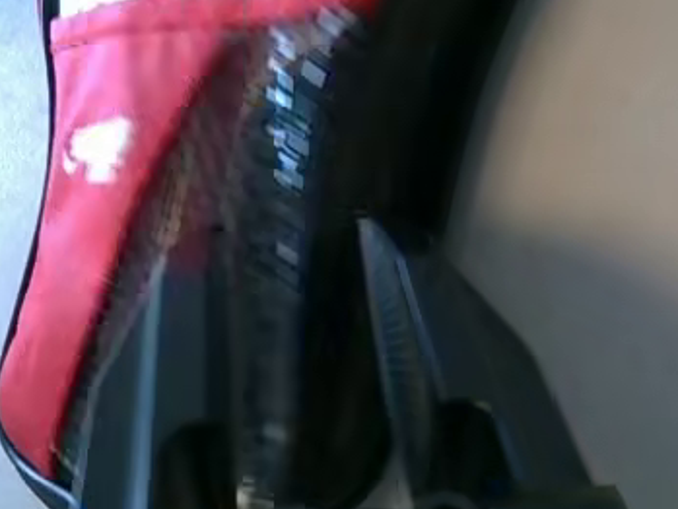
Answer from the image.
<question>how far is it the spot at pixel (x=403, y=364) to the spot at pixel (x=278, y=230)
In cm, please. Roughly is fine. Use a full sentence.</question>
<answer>The distance of the spot at pixel (x=403, y=364) from the spot at pixel (x=278, y=230) is about 4 centimeters.</answer>
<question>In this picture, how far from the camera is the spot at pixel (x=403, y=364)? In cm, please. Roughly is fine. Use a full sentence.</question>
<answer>The depth of the spot at pixel (x=403, y=364) is 10 centimeters.</answer>
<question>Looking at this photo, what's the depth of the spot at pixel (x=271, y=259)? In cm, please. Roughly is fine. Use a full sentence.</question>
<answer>The estimated depth of the spot at pixel (x=271, y=259) from the camera is 13 centimeters.</answer>
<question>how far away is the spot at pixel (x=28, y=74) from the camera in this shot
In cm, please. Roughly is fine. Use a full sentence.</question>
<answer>Judging by eye, the spot at pixel (x=28, y=74) is 26 centimeters from the camera.</answer>
